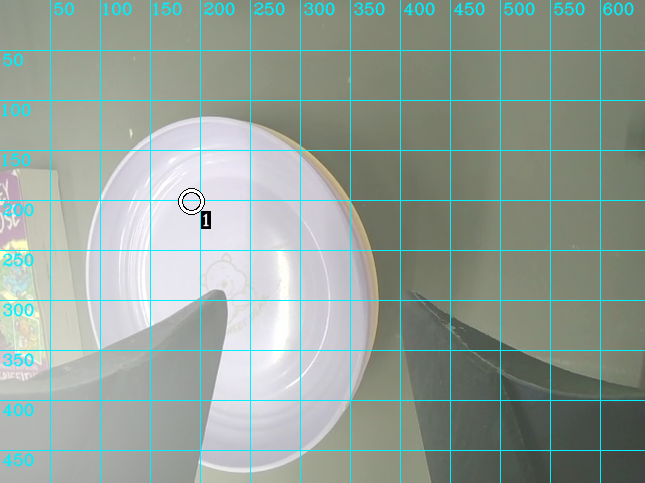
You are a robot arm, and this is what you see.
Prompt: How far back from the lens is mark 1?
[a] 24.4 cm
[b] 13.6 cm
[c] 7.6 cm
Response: a

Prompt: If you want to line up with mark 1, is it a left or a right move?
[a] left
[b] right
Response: a

